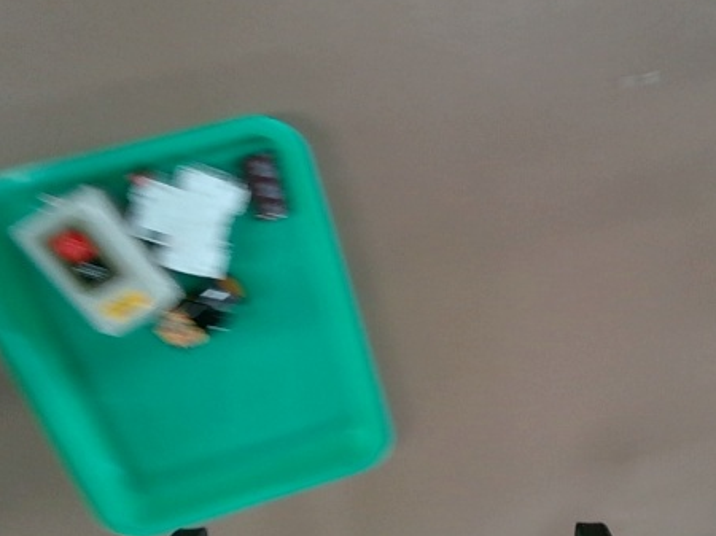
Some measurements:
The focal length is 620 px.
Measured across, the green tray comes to 27.1 cm.
